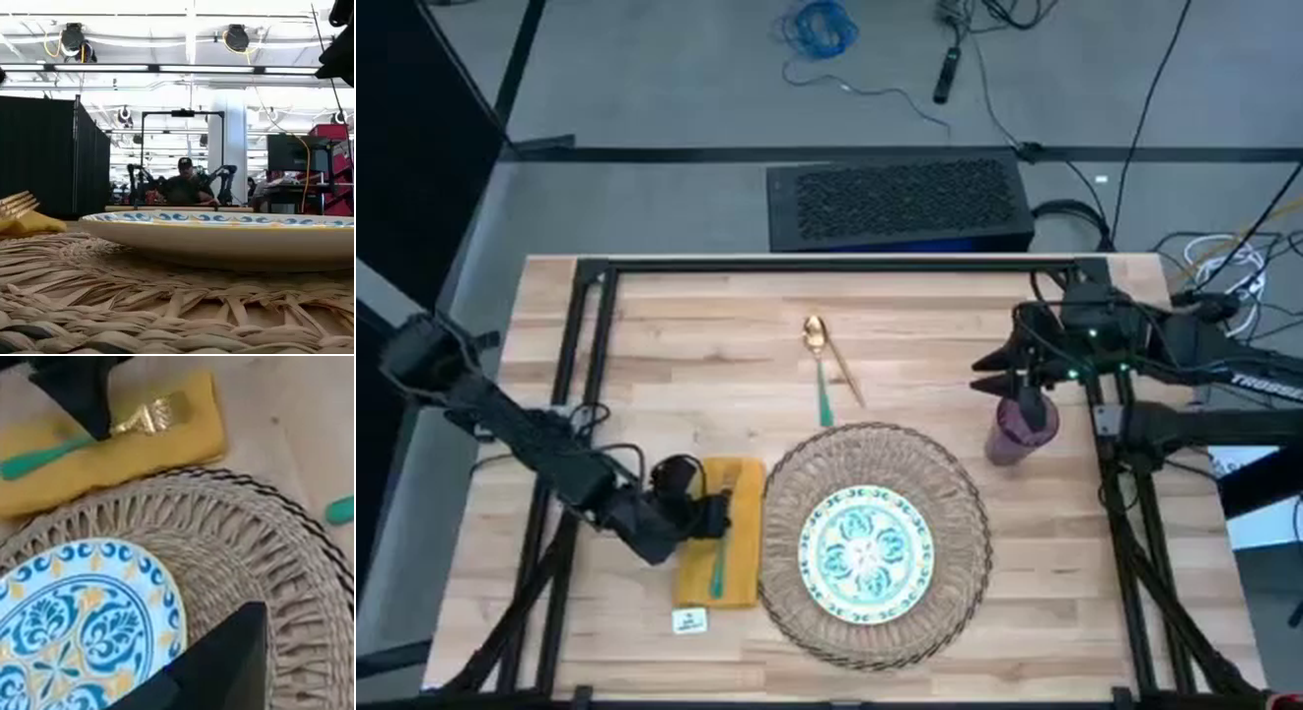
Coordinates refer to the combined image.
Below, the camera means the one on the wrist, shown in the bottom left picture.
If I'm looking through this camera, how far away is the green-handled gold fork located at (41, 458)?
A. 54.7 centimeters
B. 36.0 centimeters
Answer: A
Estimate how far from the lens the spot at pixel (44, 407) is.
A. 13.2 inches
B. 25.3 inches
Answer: B
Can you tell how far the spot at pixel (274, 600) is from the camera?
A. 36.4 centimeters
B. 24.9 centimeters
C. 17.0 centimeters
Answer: A
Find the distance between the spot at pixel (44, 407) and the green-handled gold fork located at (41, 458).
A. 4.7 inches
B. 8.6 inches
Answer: A
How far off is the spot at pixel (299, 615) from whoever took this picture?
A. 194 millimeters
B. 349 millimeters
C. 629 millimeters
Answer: B
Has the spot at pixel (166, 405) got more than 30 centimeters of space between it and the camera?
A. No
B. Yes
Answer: B
